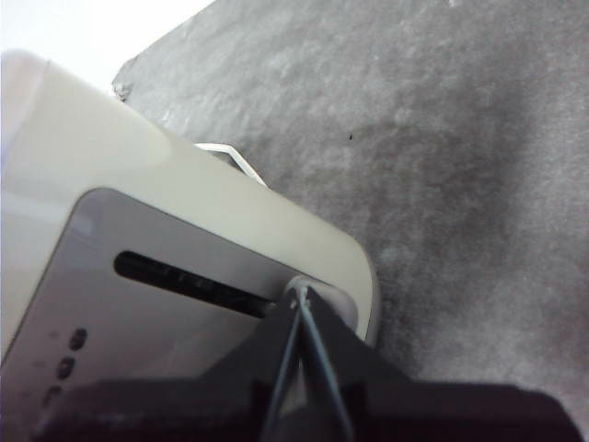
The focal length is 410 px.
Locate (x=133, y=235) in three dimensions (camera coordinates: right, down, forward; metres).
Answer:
(-0.046, 0.004, 0.113)

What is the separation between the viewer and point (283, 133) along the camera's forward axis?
0.324 m

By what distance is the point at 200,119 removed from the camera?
18.08 inches

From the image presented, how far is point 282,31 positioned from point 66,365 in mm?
365

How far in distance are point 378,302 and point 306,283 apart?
0.196 ft

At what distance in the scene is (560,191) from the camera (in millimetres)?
168

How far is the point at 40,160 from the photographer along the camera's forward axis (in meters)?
0.099

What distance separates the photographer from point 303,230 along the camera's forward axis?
0.164 metres

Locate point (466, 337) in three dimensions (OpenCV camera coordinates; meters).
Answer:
(0.068, 0.049, 0.172)

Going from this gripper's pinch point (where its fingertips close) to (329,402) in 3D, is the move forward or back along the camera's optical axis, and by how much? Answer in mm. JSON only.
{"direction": "back", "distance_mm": 39}

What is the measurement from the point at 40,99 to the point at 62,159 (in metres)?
0.015

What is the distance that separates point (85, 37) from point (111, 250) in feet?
2.971

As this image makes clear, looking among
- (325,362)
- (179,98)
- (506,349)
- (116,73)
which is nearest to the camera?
(325,362)

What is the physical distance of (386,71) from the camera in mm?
267

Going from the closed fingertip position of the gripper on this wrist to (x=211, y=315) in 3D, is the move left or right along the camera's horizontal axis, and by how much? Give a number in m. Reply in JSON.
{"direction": "left", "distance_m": 0.029}

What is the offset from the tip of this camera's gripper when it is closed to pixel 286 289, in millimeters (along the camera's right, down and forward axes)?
(-6, -5, 25)

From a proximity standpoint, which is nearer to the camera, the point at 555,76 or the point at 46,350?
the point at 46,350

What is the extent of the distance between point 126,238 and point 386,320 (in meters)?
0.131

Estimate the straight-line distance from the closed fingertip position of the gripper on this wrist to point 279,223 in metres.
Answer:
0.043

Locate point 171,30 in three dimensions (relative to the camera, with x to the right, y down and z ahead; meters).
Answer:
(-0.214, -0.311, 0.687)

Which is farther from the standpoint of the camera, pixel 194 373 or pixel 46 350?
pixel 194 373

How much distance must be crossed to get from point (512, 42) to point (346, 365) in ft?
0.649

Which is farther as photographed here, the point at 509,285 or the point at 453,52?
the point at 453,52

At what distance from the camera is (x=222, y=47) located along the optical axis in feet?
1.627

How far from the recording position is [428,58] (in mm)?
246

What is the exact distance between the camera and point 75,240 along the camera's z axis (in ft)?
0.338

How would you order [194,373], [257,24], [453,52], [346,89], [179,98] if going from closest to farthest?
[194,373] → [453,52] → [346,89] → [257,24] → [179,98]
